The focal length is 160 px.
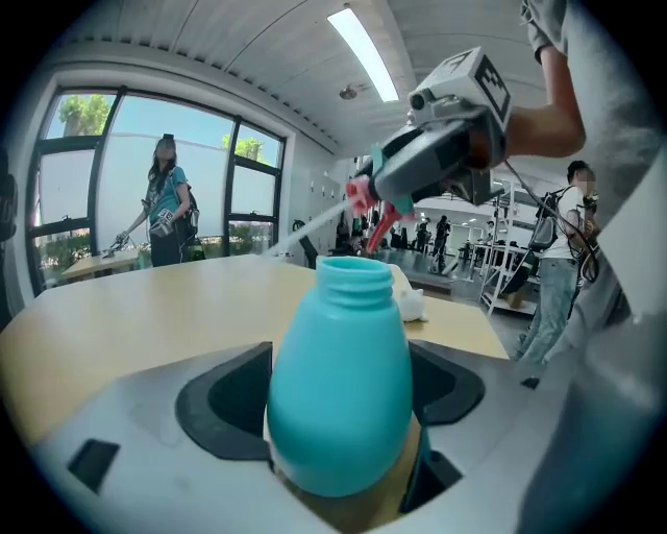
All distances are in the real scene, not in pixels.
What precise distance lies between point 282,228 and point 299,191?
2.286ft

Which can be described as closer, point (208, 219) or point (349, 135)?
point (208, 219)

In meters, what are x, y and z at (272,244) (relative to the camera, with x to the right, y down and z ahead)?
(-1.156, -0.394, 2.736)

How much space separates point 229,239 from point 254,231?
1.459 feet

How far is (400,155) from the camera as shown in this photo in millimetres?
100

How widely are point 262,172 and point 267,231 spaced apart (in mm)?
979

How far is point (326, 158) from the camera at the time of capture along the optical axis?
294.8 cm

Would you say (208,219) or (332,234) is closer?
(208,219)

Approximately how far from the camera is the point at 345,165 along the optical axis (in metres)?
3.552

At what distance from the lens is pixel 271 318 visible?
0.274 metres

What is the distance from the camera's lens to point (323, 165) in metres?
2.923

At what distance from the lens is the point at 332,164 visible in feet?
10.336

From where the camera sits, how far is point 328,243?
297.6cm

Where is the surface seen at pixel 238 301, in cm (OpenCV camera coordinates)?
(-21.9, 8.1, 31.6)

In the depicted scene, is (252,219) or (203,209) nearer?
(203,209)

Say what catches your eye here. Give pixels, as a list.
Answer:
- thin white dip tube [307,226]

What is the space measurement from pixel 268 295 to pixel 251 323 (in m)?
0.121

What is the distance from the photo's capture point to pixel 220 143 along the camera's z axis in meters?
1.532
